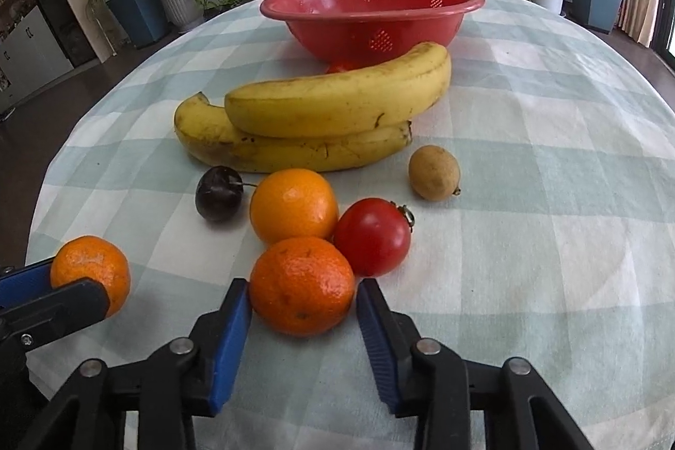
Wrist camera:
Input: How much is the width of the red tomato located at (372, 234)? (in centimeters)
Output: Approximately 3.0 cm.
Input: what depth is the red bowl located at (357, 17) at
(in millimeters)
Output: Approximately 164 mm.
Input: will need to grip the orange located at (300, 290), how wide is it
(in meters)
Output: Approximately 0.036 m.
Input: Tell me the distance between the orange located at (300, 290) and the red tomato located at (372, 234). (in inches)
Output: Approximately 1.4 in.
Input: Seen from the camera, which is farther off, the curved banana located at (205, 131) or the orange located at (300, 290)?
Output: The curved banana.
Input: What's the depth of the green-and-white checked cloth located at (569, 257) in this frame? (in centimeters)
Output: Approximately 10.7 cm.
